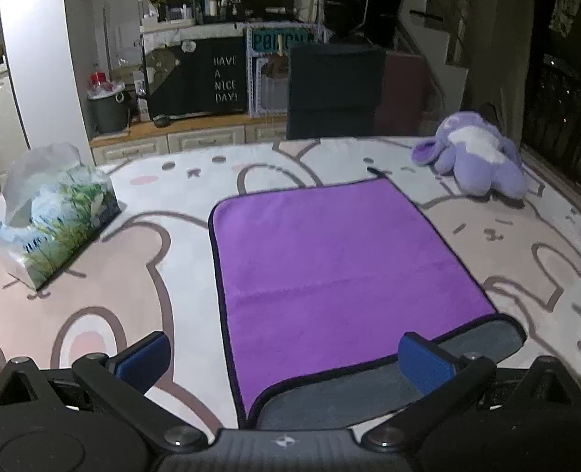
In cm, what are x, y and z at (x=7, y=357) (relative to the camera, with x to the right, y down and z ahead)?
(-29.9, 12.3, 25.6)

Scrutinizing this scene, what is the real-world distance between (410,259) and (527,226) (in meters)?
0.260

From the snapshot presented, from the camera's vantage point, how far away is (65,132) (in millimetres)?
1701

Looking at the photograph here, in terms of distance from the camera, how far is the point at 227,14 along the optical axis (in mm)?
1652

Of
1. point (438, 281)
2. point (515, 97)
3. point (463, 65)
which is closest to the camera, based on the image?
point (438, 281)

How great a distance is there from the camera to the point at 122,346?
288mm

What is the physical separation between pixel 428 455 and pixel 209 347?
10.71 inches

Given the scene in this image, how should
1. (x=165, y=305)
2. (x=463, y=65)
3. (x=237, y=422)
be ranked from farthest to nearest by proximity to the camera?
(x=463, y=65)
(x=165, y=305)
(x=237, y=422)

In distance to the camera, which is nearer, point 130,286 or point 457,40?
point 130,286

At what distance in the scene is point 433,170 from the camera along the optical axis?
0.575 m

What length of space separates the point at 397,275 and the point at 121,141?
197.6 centimetres

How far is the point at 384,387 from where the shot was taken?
249 mm

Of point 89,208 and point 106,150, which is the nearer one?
point 89,208

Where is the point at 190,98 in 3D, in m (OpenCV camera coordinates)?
(-0.596, -0.836, 1.910)

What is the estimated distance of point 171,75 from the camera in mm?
1789

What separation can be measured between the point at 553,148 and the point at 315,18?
2122mm

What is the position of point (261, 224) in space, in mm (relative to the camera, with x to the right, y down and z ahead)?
(-36, -14, 426)

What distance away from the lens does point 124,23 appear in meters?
1.772

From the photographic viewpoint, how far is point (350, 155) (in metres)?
0.596

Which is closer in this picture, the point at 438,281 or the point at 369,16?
the point at 438,281

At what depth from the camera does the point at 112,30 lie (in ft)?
5.797

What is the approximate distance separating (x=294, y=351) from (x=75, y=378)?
23.1cm

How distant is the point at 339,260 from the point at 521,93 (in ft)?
9.521
